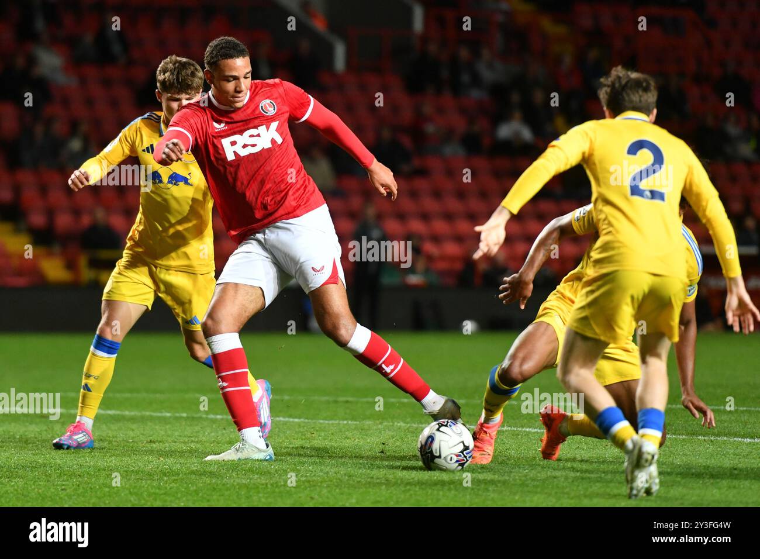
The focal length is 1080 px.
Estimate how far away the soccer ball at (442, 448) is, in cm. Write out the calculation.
Opposite edges: (417, 445), (474, 445)
Physical span ~ 27.5 cm
Span in pixels = 474 - 417 = 57 px
Depth = focal length * physical span / span in pixels = 1080 * 27.5 / 57 = 521.1 cm
